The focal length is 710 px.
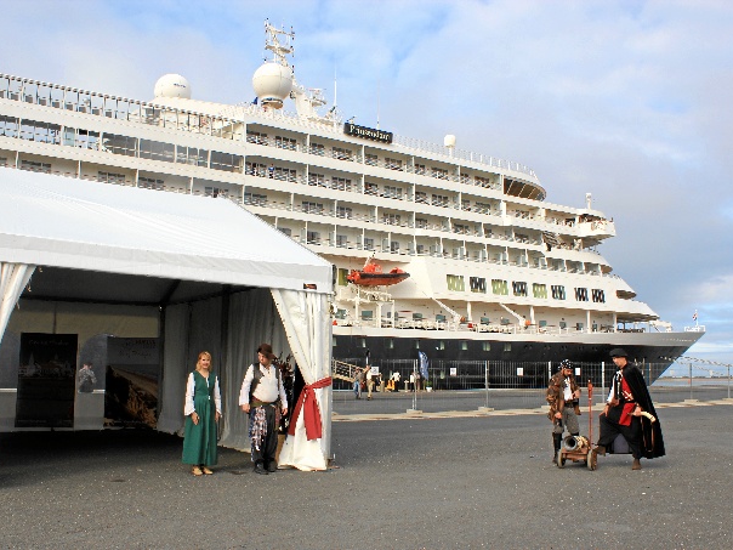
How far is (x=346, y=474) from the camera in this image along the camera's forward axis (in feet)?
30.3

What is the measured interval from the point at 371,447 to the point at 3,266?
6679 mm

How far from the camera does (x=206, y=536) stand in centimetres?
563

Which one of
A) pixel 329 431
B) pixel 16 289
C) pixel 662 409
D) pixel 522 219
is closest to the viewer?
pixel 16 289

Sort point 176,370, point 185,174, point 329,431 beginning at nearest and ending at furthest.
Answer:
point 329,431, point 176,370, point 185,174

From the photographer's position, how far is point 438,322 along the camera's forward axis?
37.5 metres

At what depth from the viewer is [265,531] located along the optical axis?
5.85 meters

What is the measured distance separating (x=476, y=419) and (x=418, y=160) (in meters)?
26.8

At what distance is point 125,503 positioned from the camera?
695 centimetres

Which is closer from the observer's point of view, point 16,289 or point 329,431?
point 16,289

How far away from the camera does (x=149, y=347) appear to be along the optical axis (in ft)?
48.8

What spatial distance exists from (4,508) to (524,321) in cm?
3693

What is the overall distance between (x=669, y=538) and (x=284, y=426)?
5.73 meters

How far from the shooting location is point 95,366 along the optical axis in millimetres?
14943

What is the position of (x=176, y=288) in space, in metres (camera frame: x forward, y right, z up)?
(13.80, -3.69, -0.26)

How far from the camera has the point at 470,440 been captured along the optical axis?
1351 cm

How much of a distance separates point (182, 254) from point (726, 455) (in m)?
8.76

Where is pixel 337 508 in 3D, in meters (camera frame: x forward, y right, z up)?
(6.90, -0.28, -2.26)

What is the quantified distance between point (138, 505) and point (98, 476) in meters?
2.04

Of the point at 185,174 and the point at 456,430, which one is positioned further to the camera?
the point at 185,174

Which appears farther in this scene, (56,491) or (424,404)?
(424,404)

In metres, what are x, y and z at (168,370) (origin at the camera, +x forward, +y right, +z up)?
(14.51, -4.05, -1.96)

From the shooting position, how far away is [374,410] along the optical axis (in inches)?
849
